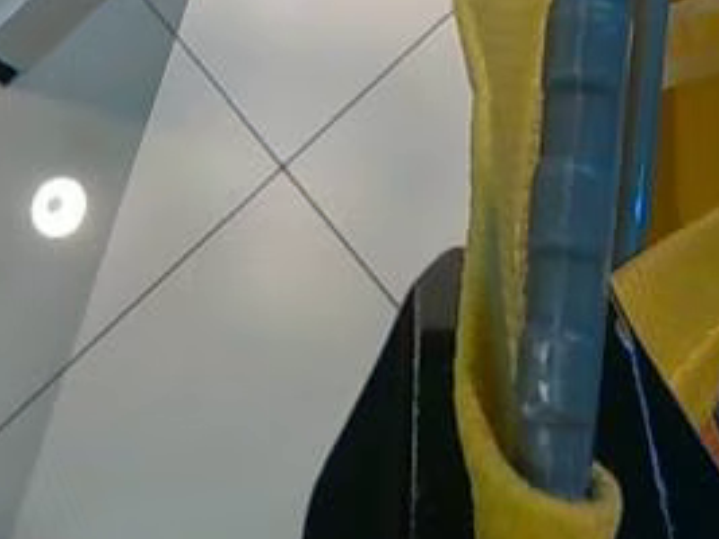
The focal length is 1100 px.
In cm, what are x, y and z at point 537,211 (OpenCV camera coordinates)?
(1.2, -0.4, 7.1)

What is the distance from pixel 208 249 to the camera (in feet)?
3.967

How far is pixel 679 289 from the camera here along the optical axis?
0.109 metres

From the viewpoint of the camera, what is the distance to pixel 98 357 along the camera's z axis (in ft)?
4.001

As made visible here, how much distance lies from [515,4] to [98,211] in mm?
1214

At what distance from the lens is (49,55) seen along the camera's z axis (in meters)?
1.330

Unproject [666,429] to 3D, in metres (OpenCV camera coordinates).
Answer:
(0.022, 0.011, 0.077)

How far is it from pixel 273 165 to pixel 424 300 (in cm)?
114.3

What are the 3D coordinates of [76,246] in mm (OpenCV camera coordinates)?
(-318, -28, 1258)

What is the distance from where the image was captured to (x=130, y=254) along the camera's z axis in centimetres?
123.7

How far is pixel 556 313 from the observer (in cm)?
6.8

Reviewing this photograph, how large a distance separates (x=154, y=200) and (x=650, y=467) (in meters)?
1.199

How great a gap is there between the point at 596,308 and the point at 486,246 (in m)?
0.013

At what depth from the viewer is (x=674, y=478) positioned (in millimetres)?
75

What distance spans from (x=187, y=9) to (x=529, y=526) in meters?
1.295

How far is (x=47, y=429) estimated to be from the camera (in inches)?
48.04

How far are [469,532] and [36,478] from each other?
1.210m

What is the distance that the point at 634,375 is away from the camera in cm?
8.0
